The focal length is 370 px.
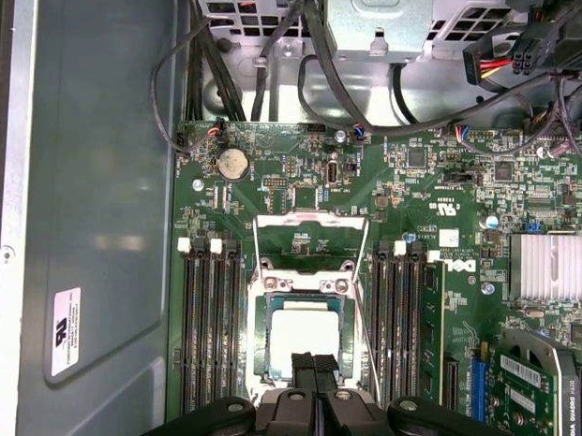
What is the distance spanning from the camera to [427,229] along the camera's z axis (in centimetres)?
24.7

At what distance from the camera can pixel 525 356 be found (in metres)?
0.197

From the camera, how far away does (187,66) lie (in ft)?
0.875

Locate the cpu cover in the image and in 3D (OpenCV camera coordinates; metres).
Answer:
[311, 218], at (0.013, 0.000, 0.242)

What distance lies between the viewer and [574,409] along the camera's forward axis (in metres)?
0.172

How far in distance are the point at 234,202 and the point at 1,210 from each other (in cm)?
15.4

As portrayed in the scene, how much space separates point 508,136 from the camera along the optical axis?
0.249 metres

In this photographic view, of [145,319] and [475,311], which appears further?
[475,311]

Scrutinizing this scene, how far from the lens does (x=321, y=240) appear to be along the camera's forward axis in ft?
0.811

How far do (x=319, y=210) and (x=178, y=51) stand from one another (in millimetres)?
143

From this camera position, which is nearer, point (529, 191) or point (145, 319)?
point (145, 319)

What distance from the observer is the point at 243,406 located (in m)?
0.102

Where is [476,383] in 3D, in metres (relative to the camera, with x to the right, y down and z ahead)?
(0.120, 0.107, 0.235)

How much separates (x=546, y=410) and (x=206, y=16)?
0.290m

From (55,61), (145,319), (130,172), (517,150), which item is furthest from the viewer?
(517,150)

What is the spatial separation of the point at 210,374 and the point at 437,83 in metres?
0.256

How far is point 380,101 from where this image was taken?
26.5 cm

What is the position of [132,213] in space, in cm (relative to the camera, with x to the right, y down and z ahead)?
(-8.4, -0.2, 19.5)
